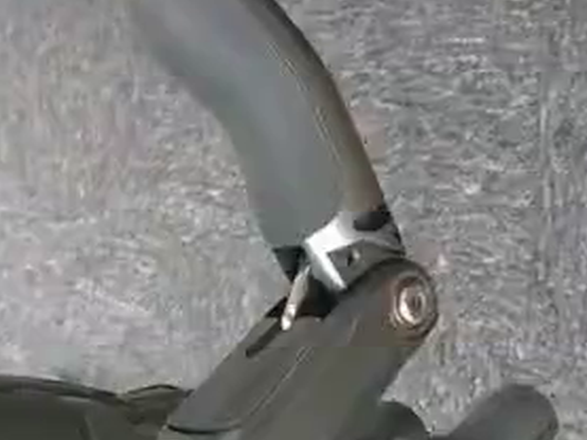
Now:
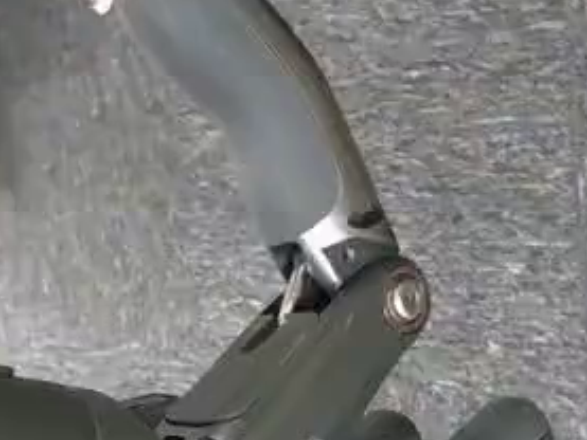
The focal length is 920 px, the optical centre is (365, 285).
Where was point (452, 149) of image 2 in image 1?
[421, 64]
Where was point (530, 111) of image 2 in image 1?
[501, 35]
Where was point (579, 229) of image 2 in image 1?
[536, 158]
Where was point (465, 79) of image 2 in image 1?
out of view
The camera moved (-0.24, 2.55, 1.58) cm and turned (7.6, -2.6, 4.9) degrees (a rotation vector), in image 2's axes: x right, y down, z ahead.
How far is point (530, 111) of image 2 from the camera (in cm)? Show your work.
Match in image 1: (501, 35)
Lens distortion: small
With the camera's turn undone = (501, 35) rotated by (-7.6, 2.6, -4.9) degrees = (523, 149)
Disparity in y = 149 − 111 = 38 px
Pixels from centre = 149 − 285 = -136 px
Depth = (focal length × move down − pixels from centre × move ahead) ÷ disparity = (920 × 2.55 − (-136) × 1.58) ÷ 38 = (2346 − (-214.88)) ÷ 38 = 2560.88 ÷ 38 = 67.4 cm
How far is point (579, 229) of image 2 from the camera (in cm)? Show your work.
Match in image 1: (536, 158)
Lens distortion: small
With the camera's turn undone = (536, 158) rotated by (-7.6, 2.6, -4.9) degrees = (571, 264)
Disparity in y = 264 − 229 = 35 px
Pixels from centre = 264 − 285 = -21 px
Depth = (focal length × move down − pixels from centre × move ahead) ÷ disparity = (920 × 2.55 − (-21) × 1.58) ÷ 35 = (2346 − (-33.18)) ÷ 35 = 2379.18 ÷ 35 = 68.0 cm
